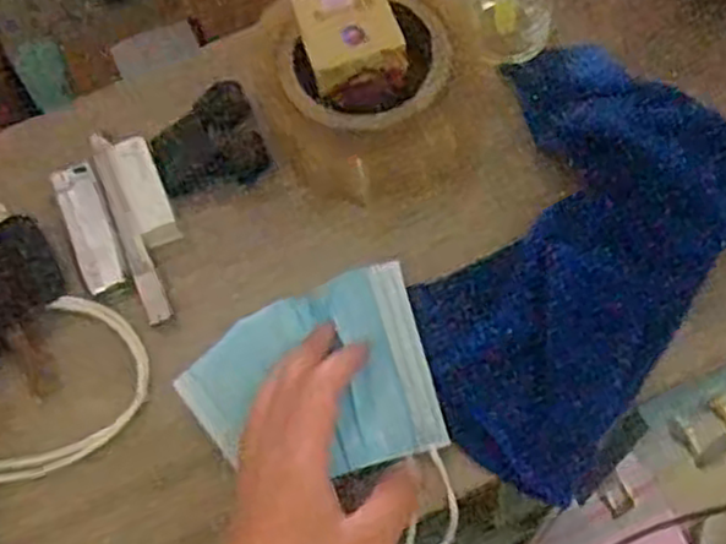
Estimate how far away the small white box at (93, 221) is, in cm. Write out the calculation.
Edge pixels: (69, 166), (110, 290)
True size ≈ 6.9 cm
Apparent size = √((110 − 69)² + (290 − 166)²) = 131 px
Focal length ≈ 890 px
Distance from the camera = focal length × true size / apparent size = 890 × 6.9 / 131 = 46.9 cm
